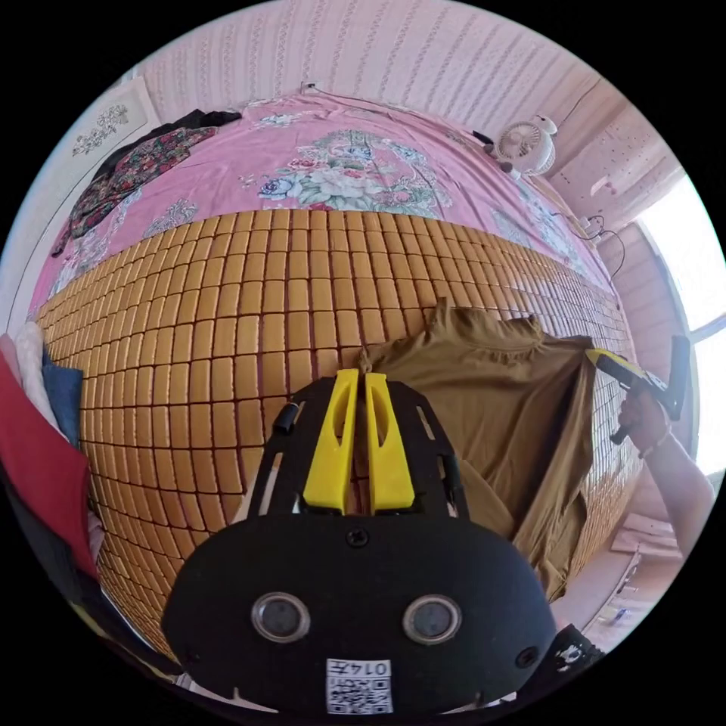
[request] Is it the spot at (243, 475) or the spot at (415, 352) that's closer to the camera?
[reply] The spot at (243, 475) is nearer.
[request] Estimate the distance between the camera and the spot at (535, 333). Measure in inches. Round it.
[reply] 12 inches or so.
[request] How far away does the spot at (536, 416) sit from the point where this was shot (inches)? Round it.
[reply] It's roughly 11 inches from the lens.
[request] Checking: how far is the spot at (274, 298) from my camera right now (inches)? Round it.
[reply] Depth: 9 inches.
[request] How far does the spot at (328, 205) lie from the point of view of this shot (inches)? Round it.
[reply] I'd estimate 11 inches.
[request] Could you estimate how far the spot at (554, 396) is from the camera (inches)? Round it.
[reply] 11 inches or so.
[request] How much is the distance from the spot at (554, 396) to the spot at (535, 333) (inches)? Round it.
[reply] That's roughly 5 inches.
